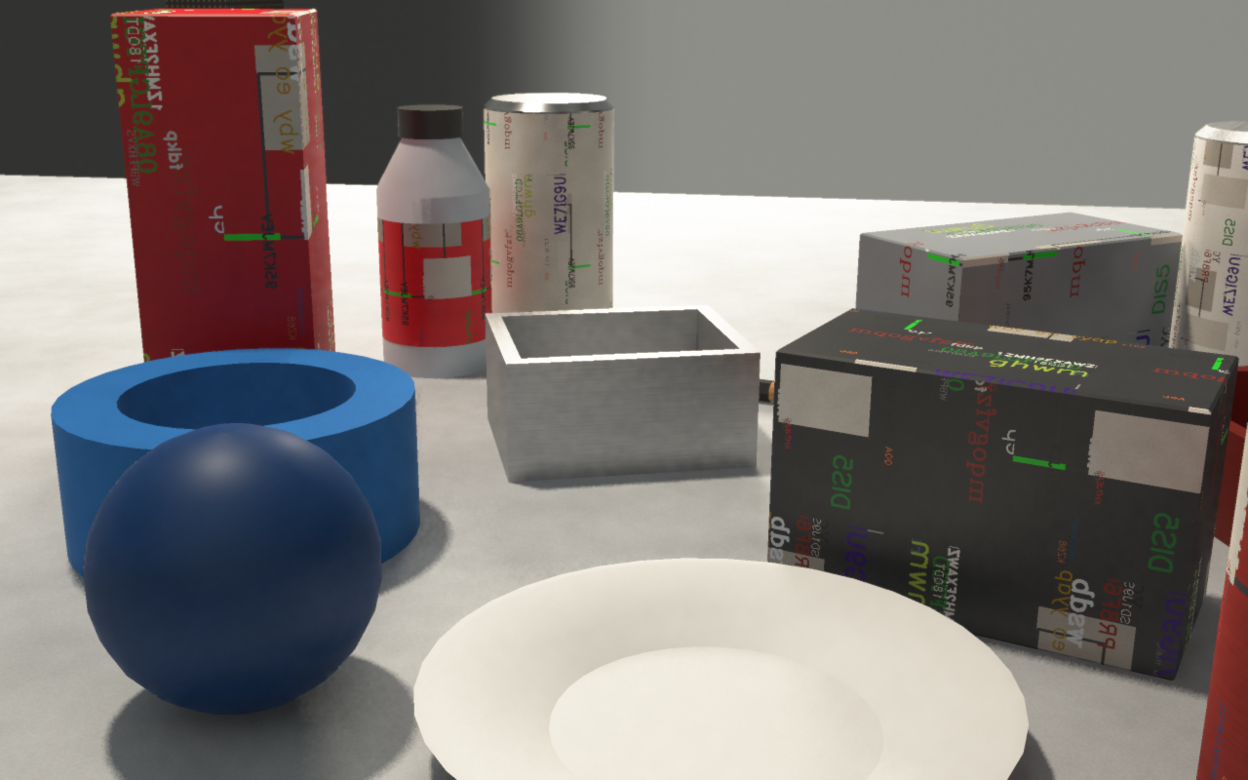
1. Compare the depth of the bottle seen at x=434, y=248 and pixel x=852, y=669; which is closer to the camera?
Pixel x=852, y=669.
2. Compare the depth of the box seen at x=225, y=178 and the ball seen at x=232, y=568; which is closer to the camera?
The ball.
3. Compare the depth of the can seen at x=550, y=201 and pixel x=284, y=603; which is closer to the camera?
Pixel x=284, y=603.
